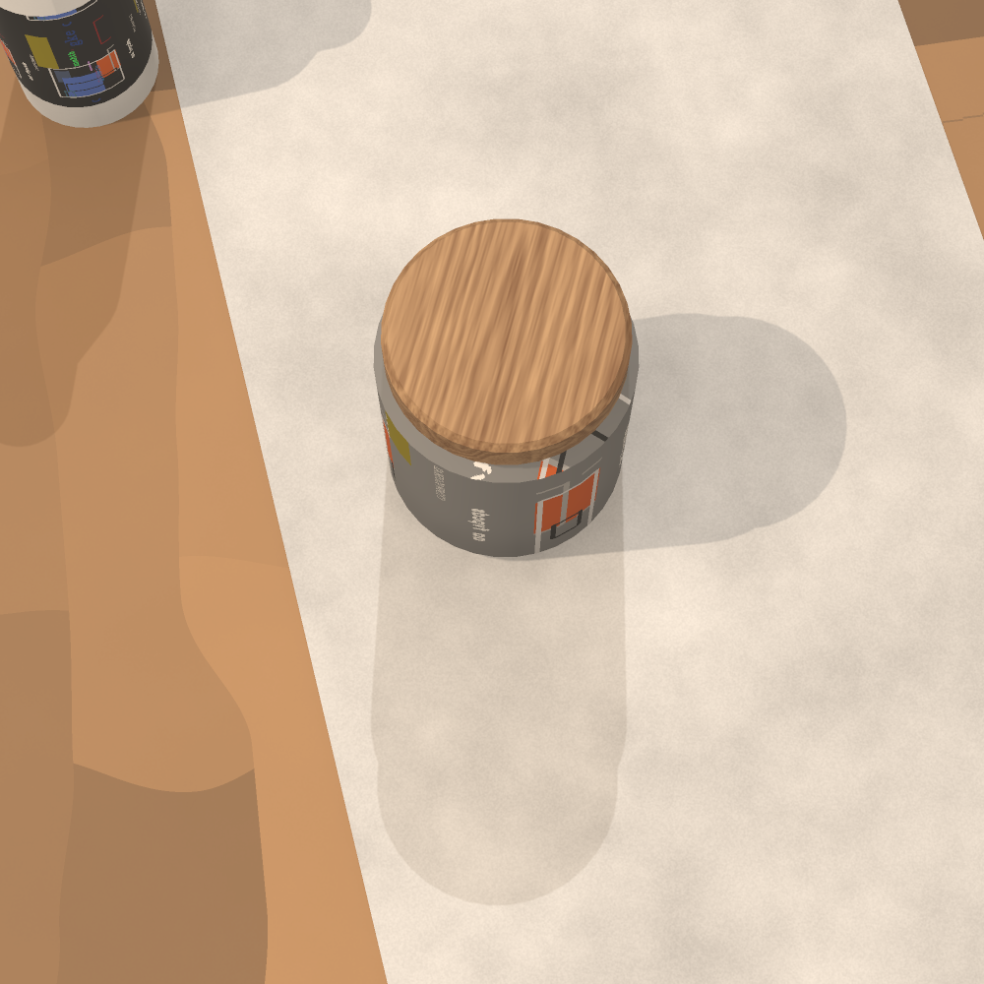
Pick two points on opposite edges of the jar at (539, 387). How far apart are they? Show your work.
Physical size ≈ 7.4 cm
Endpoints: (377, 387), (635, 387)
Size in the image = 635 - 377 = 258 px
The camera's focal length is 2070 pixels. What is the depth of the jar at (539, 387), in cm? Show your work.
Distance from the camera = focal length · physical size / size in the image = 2070 · 7.4 / 258 = 59.4 cm
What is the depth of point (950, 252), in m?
0.70
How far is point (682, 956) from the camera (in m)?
0.63
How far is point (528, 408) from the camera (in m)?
0.58
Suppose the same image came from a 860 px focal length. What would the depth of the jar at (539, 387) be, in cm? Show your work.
Distance from the camera = focal length · physical size / size in the image = 860 · 7.4 / 258 = 24.7 cm
